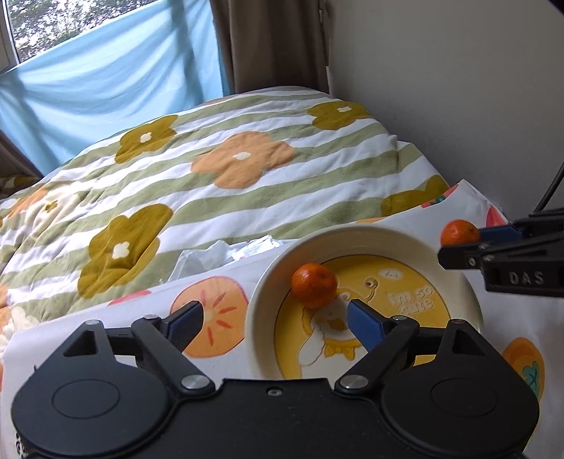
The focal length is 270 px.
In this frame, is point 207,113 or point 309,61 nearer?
point 207,113

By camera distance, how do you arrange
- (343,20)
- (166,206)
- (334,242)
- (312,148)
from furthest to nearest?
(343,20) > (312,148) > (166,206) > (334,242)

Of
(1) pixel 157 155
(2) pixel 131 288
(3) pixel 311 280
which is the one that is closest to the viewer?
(3) pixel 311 280

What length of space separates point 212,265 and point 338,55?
3.746ft

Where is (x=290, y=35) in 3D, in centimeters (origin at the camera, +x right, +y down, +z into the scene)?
(4.6, -95.3, 106.7)

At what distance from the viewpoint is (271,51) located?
3.583 feet

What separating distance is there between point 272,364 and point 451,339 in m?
0.15

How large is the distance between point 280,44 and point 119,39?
2.622ft

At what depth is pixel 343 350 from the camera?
0.655 ft

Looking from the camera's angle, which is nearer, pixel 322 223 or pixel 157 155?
pixel 322 223

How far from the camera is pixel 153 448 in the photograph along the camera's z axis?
0.04 meters

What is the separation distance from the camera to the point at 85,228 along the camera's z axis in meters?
0.62

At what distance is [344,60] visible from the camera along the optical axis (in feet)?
3.39

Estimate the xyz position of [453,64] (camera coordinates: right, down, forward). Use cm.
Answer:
(51.0, -49.7, 56.7)

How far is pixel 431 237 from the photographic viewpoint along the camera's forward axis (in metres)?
0.28

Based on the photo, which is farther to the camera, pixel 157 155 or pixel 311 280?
pixel 157 155

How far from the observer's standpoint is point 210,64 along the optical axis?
118.2 cm

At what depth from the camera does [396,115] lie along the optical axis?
35.99 inches

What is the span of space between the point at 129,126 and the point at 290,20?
3.213ft

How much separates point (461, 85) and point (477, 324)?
74.9 cm

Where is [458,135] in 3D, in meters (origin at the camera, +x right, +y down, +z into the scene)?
(0.558, -0.304, 0.678)

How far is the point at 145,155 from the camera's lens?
0.82 meters

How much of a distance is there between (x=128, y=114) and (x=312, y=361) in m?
1.44
